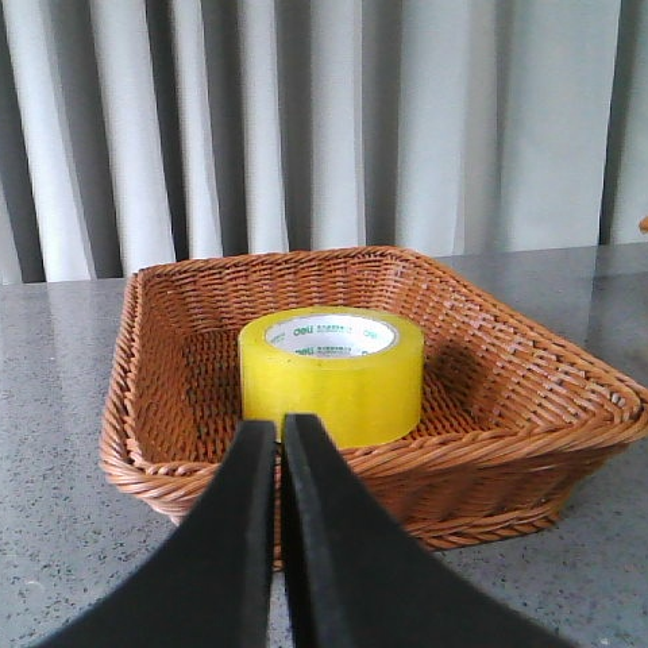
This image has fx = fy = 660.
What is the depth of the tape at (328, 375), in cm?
37.9
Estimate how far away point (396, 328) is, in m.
0.406
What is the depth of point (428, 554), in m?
0.072
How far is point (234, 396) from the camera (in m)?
0.437
